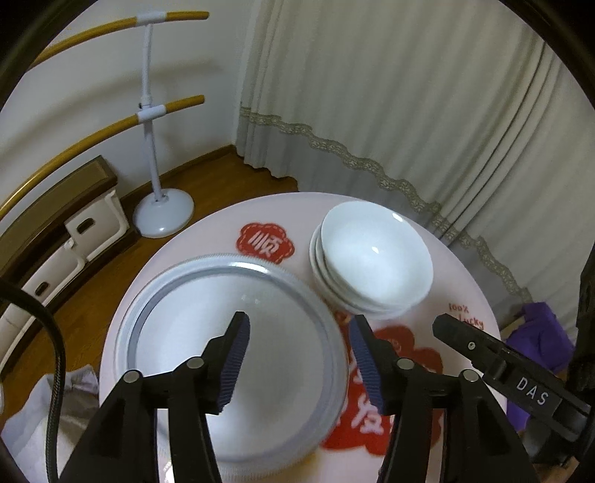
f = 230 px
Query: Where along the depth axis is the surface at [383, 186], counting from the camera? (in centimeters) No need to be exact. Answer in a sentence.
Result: The camera sees the surface at [383, 186] at a depth of 106cm.
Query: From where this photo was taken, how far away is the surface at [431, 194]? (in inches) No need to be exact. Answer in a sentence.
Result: The surface at [431, 194] sits 36in from the camera.
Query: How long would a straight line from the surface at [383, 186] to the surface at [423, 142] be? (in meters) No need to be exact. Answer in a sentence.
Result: The distance from the surface at [383, 186] to the surface at [423, 142] is 0.32m.
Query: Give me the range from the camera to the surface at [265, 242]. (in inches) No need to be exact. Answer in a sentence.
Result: The distance from the camera to the surface at [265, 242] is 12in.
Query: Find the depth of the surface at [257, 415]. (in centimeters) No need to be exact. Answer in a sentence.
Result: Along the camera's viewing axis, the surface at [257, 415] is 17cm out.
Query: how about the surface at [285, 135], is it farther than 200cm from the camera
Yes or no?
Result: no
